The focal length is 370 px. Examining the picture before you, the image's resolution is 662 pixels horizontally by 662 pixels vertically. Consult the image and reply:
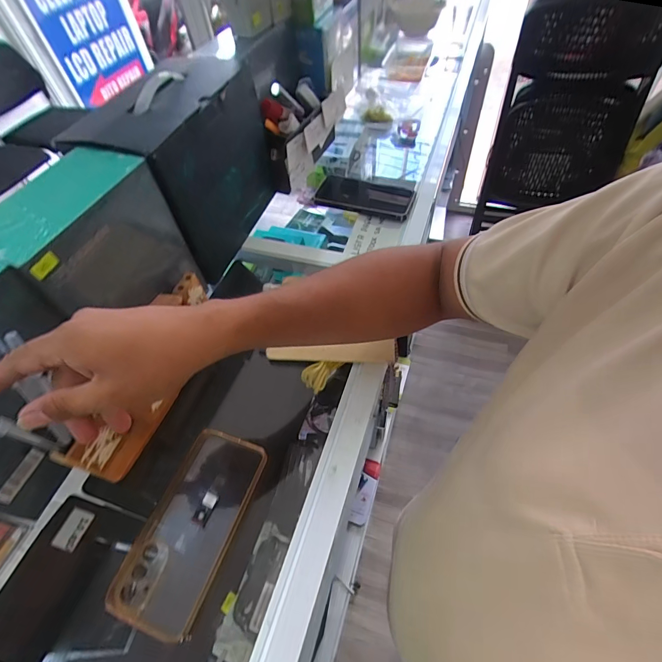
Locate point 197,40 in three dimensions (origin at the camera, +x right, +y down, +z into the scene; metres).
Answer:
(-0.591, -1.290, 1.641)

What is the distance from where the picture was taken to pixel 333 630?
0.884 m

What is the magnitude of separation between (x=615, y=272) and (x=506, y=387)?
110 millimetres

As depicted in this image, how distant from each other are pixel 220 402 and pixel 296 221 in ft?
1.689

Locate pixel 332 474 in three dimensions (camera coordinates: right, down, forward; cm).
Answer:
(0.1, 14.5, 37.2)

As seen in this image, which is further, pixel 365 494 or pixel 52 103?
pixel 52 103

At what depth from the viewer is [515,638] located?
199 millimetres

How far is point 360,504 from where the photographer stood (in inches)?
40.64

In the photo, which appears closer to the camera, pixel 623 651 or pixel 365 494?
pixel 623 651

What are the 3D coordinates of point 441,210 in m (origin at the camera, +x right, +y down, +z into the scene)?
(0.510, -0.555, 1.698)

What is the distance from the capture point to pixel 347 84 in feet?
2.546

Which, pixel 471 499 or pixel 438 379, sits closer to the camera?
pixel 471 499

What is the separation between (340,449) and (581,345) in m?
0.244

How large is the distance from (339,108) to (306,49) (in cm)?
11.0

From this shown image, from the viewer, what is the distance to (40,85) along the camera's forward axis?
1908 mm

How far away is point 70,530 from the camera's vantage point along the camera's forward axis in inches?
16.22

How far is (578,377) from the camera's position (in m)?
0.212

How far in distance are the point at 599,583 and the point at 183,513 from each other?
0.473 meters

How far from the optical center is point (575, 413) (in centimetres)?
20.4

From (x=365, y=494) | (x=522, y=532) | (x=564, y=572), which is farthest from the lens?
(x=365, y=494)

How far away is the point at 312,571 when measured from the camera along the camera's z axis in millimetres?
332

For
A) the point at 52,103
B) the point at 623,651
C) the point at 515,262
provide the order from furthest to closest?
the point at 52,103 > the point at 515,262 > the point at 623,651

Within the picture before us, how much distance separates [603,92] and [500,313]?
1536mm
